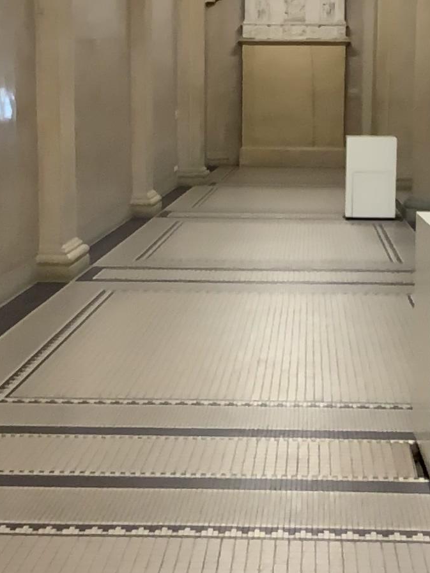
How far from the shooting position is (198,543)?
3.46 m

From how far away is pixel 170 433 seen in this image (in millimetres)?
4548

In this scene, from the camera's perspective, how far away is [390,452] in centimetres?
429

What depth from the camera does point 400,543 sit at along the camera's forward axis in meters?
3.44

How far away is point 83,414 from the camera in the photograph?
4.80 m
